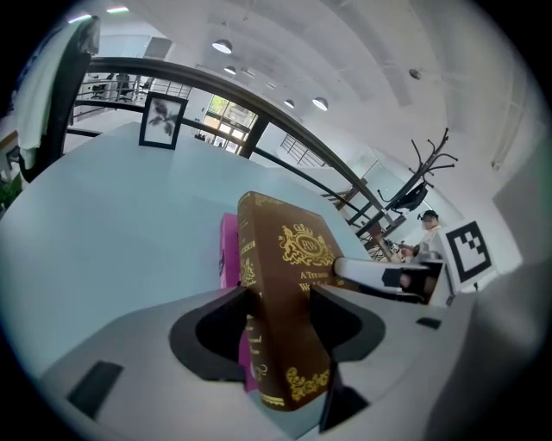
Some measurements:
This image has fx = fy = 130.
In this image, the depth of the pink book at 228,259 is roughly 15.9 cm.
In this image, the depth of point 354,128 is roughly 337.0 cm.
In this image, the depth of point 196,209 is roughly 22.0 cm.
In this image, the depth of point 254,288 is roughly 10.8 cm.
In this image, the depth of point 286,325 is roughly 9.7 cm.
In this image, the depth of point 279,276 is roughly 11.6 cm.
